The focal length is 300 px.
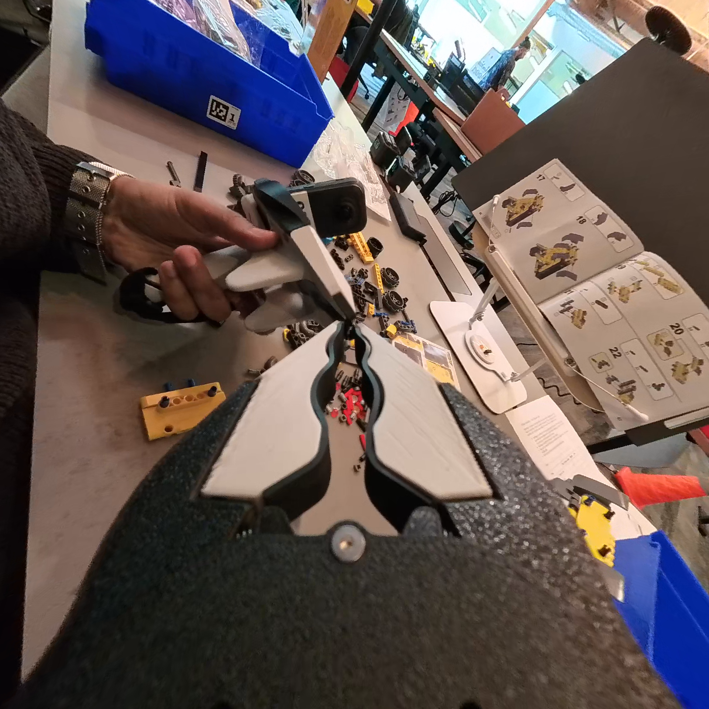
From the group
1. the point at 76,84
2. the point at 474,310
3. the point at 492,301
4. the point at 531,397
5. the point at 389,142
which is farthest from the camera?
the point at 492,301

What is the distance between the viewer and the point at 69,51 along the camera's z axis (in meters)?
0.358

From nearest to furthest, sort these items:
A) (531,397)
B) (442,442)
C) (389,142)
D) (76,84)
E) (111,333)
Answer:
1. (442,442)
2. (111,333)
3. (76,84)
4. (531,397)
5. (389,142)

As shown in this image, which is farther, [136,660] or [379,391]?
[379,391]

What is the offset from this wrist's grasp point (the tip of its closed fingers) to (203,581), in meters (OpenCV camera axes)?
(-0.024, 0.050, -0.106)

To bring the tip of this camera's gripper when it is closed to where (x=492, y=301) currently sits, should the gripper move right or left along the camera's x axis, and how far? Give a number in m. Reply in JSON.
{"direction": "right", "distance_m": 1.192}

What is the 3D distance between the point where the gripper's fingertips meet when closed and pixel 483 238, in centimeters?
40.4

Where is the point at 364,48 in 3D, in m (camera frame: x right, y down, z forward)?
(0.043, -1.352, 1.316)

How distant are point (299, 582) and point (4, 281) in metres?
0.286

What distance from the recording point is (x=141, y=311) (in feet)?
0.694

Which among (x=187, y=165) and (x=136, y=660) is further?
(x=187, y=165)

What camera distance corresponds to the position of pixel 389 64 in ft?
7.922

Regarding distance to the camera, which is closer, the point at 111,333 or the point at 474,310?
the point at 111,333

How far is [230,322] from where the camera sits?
293 mm

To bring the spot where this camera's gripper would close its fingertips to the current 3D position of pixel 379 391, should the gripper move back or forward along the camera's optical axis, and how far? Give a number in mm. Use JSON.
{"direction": "back", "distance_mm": 56}

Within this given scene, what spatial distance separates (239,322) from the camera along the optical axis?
299 mm

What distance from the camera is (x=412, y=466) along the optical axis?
70 mm

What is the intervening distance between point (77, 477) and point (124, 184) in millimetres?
187

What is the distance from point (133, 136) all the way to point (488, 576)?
0.501m

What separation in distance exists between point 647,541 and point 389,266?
1.658 feet

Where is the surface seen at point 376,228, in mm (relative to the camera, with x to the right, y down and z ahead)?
(43, -247, 586)

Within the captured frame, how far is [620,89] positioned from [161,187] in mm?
585

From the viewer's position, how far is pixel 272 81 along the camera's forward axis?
401 mm

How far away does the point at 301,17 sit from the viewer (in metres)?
1.482

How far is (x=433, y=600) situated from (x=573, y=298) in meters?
0.436

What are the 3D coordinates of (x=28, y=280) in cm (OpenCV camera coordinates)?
(-23.6, -5.4, 21.5)

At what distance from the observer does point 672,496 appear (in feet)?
6.956
